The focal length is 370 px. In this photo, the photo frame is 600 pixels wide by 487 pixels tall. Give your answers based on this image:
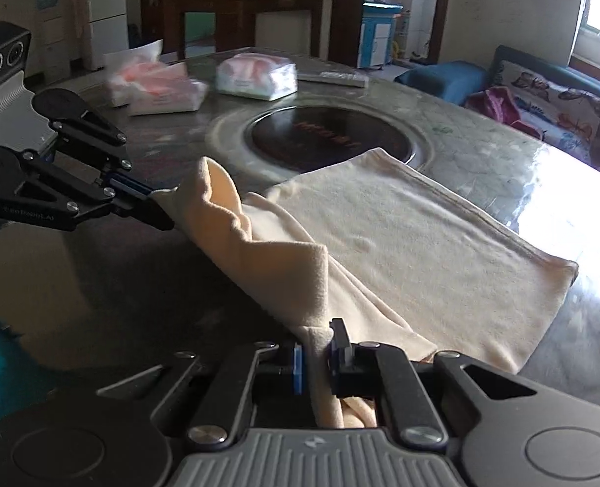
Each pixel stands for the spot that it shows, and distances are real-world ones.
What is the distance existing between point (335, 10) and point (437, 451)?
2.776m

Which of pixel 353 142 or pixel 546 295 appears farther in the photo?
pixel 353 142

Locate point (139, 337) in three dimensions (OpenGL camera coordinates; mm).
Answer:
(-119, -69, -247)

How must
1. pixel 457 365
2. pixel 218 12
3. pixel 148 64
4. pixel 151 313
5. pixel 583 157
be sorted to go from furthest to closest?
pixel 218 12
pixel 583 157
pixel 148 64
pixel 151 313
pixel 457 365

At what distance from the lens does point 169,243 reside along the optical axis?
32.3 centimetres

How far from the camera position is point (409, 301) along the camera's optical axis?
10.92 inches

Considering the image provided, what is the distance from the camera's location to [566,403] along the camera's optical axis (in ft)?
0.181

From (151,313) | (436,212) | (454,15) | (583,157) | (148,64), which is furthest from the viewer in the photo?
(454,15)

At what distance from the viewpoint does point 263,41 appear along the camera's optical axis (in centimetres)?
268.3

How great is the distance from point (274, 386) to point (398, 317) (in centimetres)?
17.4

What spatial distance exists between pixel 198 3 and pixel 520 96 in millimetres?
2156

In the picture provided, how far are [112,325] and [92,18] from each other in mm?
4346

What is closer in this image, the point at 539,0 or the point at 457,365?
the point at 457,365

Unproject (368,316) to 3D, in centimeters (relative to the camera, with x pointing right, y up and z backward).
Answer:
(4.4, -4.7, -23.0)

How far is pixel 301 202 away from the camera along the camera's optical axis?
36.9 centimetres

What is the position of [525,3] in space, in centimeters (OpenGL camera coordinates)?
(122.2, 132.3, -140.4)

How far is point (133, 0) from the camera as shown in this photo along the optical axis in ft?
11.408

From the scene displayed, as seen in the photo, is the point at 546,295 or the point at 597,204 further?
the point at 597,204

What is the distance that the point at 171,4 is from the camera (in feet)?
10.569

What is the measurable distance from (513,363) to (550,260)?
14.2cm

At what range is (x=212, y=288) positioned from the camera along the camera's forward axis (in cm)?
28.7

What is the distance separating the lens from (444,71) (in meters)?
1.416

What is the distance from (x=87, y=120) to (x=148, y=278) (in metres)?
0.143
